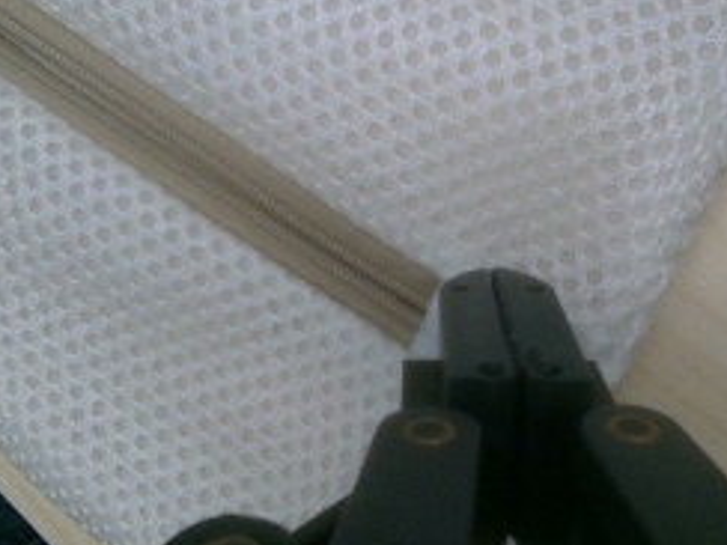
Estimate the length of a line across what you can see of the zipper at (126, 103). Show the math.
True size ≈ 1.4 cm
Endpoints: (101, 141), (141, 82)
Size in pixels = sqrt((141 - 101)^2 + (141 - 82)^2) = 71 px
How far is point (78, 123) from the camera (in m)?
0.128
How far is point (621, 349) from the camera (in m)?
0.104
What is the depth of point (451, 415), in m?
0.069
